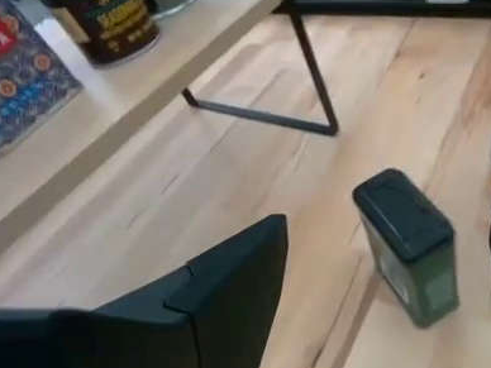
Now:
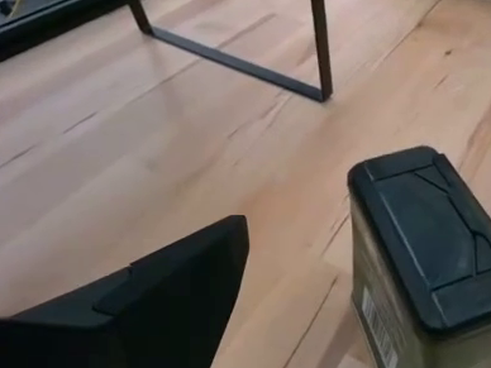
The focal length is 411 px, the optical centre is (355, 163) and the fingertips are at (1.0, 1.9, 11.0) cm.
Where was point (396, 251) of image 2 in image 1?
[384, 228]
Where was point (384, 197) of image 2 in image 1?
[372, 202]
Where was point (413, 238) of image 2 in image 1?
[391, 219]
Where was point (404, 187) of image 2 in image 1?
[383, 194]
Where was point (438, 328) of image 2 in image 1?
[410, 258]
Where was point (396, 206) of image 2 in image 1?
[380, 205]
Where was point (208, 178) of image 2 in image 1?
[265, 209]
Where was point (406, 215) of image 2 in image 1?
[386, 208]
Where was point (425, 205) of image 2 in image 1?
[395, 201]
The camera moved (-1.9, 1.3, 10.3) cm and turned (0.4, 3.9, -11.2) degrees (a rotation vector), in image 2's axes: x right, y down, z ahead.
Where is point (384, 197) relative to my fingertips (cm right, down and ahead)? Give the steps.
In image 1: (372, 202)
Lens distortion: small
Corrected for the turn = (372, 202) rotated by (-0.4, -3.9, 11.2) degrees = (336, 205)
Disparity in x = 336 - 384 = -48 px
Pixels from centre = 336 - 355 = -19 px
Depth = (focal length * move right - pixels from centre * move ahead) / disparity = (411 * (-1.9) - (-19) * 10.3) / (-48) = (-780.9 - (-195.7)) / (-48) = -585.2 / (-48) = 12.2 cm
Right of the camera = (x - centre x) * depth / focal length = (384 - 355) * 12.2 / 411 = 0.9 cm
Down from the camera = (y - centre y) * depth / focal length = (197 - 163) * 12.2 / 411 = 1.0 cm
From the fingertips = (right, down, depth) - fingertips = (0.9, 1.0, 12.2) - (1.0, 1.9, 11.0) = (-0.1, -0.9, 1.2) cm
Is that point where the fingertips would close? maybe
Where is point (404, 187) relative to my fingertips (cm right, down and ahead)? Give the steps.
In image 1: (383, 194)
Lens distortion: small
Corrected for the turn = (383, 194) rotated by (-0.4, -3.9, 11.2) degrees = (348, 199)
Disparity in x = 348 - 404 = -56 px
Pixels from centre = 348 - 355 = -7 px
Depth = (focal length * move right - pixels from centre * move ahead) / disparity = (411 * (-1.9) - (-7) * 10.3) / (-56) = (-780.9 - (-72.1)) / (-56) = -708.8 / (-56) = 12.7 cm
Right of the camera = (x - centre x) * depth / focal length = (404 - 355) * 12.7 / 411 = 1.5 cm
Down from the camera = (y - centre y) * depth / focal length = (187 - 163) * 12.7 / 411 = 0.7 cm
From the fingertips = (right, down, depth) - fingertips = (1.5, 0.7, 12.7) - (1.0, 1.9, 11.0) = (0.5, -1.2, 1.7) cm
Is that point where the fingertips would close? no
